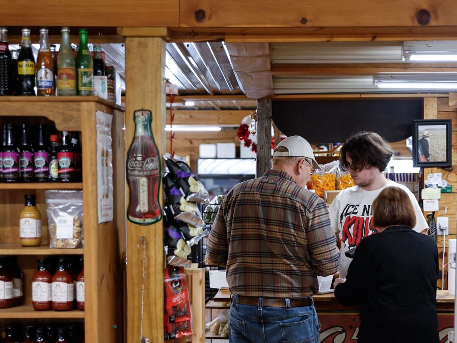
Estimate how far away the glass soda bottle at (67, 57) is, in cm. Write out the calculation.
Opposite edges: (66, 26), (65, 95)
Actual span: about 28.1 cm
Span in the image = sqrt((66 - 65)^2 + (95 - 26)^2) = 69 px
Focal length: about 730 px
Depth = focal length * actual span / span in the image = 730 * 28.1 / 69 = 297.3 cm
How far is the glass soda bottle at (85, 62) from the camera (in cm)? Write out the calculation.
Opposite edges: (84, 28), (84, 95)
Actual span: about 27.5 cm
Span in the image = 95 - 28 = 67 px
Depth = focal length * actual span / span in the image = 730 * 27.5 / 67 = 299.6 cm
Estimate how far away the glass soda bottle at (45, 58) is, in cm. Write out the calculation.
Opposite edges: (44, 28), (46, 96)
Actual span: about 27.9 cm
Span in the image = sqrt((46 - 44)^2 + (96 - 28)^2) = 68 px
Depth = focal length * actual span / span in the image = 730 * 27.9 / 68 = 299.5 cm
